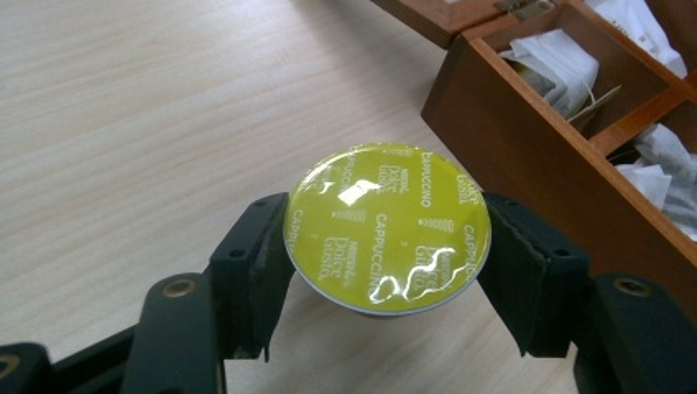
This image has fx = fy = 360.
### The surface at (x=429, y=368) is how far from the camera in cm?
about 13.1 cm

### Is the surface at (x=344, y=343) nearer to the point the photo was taken from than the surface at (x=490, y=274)?
no

### Compared with the surface at (x=360, y=66), is the surface at (x=326, y=184) closer to the camera?
yes

